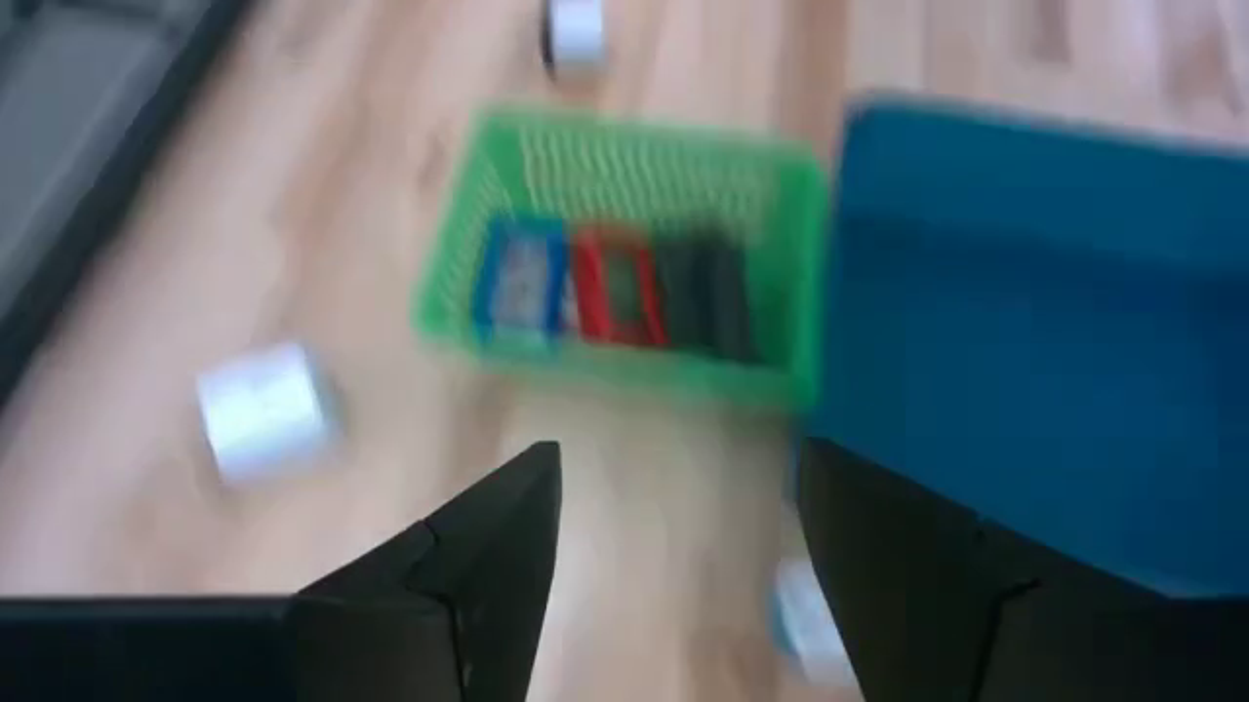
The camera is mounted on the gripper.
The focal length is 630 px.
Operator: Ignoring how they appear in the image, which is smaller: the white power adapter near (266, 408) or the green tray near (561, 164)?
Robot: the white power adapter
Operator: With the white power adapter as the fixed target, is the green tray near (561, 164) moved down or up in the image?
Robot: down
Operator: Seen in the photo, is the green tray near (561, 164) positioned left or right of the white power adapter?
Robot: right
